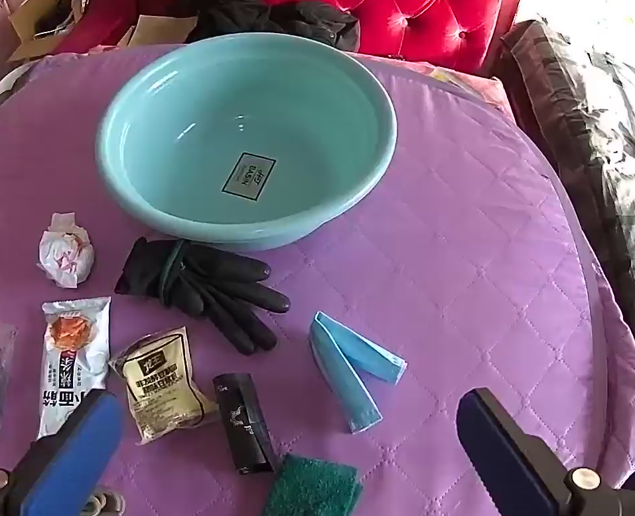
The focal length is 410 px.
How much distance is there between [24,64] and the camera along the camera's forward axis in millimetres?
934

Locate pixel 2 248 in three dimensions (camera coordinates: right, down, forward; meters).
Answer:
(-0.346, -0.015, 0.351)

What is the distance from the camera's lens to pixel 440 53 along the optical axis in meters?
1.116

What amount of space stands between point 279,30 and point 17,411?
100.1 centimetres

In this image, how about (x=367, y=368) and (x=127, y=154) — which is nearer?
(x=367, y=368)

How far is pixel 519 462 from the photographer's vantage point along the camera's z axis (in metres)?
0.076

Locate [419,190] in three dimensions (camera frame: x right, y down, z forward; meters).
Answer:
(0.109, -0.073, 0.425)

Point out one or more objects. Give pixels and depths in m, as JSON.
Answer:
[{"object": "black tube", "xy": [244, 424], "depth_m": 0.279}, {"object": "purple quilted table", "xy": [466, 278], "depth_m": 0.374}, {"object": "folded blue mask", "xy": [350, 368], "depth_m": 0.293}, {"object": "teal basin", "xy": [247, 149], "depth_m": 0.436}]

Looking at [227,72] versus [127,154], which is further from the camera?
[227,72]

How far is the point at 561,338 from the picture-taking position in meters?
0.347

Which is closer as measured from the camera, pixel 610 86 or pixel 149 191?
pixel 149 191

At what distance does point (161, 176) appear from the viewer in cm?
39.4

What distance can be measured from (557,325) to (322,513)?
28.2 centimetres

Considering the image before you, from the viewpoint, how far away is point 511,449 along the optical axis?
0.080 meters

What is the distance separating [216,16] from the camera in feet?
2.877

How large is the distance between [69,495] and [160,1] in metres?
1.316

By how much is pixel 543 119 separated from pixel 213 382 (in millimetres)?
1155

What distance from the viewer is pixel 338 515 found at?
26.2 cm
